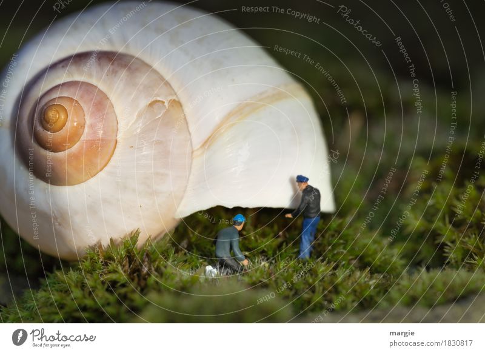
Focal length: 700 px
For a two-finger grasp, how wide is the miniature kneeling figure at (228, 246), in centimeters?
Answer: 0.8 cm
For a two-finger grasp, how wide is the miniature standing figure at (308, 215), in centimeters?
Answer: 0.8 cm
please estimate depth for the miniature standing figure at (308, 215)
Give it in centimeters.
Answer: 16.7 cm
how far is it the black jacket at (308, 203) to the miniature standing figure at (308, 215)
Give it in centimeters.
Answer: 0.3 cm
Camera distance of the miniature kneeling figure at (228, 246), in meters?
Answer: 0.162 m
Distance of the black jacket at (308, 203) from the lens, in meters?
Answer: 0.166 m
